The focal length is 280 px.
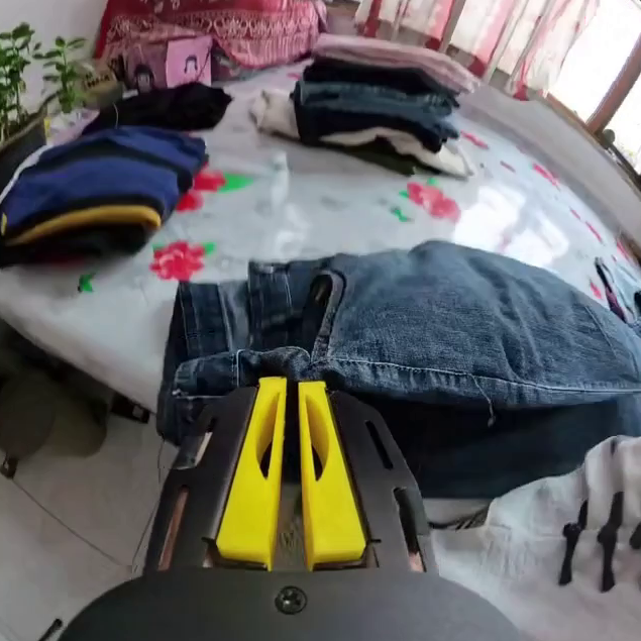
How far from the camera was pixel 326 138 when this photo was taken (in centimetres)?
59.6

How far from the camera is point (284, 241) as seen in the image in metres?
0.430

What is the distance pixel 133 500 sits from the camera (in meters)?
0.816

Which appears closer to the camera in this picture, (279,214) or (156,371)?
(156,371)

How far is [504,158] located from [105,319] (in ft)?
4.927

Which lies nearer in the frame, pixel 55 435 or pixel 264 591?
pixel 264 591

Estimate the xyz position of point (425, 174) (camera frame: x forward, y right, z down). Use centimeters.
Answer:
(67.7, 27.0, -38.6)

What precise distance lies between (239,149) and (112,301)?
438 mm

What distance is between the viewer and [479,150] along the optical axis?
0.969 metres

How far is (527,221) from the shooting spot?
0.731 meters

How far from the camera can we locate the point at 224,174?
1.655ft

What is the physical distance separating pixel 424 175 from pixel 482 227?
19.7 cm

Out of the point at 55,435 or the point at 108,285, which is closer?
the point at 108,285

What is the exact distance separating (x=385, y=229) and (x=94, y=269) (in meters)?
0.473

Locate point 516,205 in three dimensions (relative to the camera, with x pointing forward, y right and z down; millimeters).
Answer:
(770, 620, -393)

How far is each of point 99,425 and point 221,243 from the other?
1010 millimetres

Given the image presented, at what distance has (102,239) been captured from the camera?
0.299 m

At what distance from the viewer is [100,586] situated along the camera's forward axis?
22.78 inches

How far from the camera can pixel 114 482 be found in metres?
0.834

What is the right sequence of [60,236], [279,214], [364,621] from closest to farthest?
[364,621] < [60,236] < [279,214]

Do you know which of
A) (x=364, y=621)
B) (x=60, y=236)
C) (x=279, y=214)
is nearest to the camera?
(x=364, y=621)

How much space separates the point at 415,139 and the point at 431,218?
0.223 meters

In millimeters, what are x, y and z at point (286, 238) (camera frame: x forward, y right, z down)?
(435, -51, -127)
